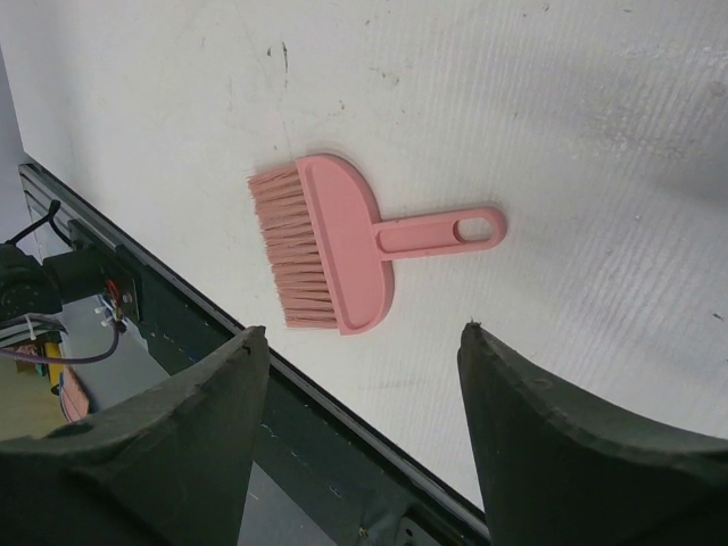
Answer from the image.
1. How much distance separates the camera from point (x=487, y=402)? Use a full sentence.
From where the picture was taken, point (x=487, y=402) is about 112 millimetres away.
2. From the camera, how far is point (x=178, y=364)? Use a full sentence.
The distance from the camera to point (x=178, y=364) is 576 millimetres.
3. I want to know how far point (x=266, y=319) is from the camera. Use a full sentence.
Along the camera's viewing axis, point (x=266, y=319) is 413 millimetres out.
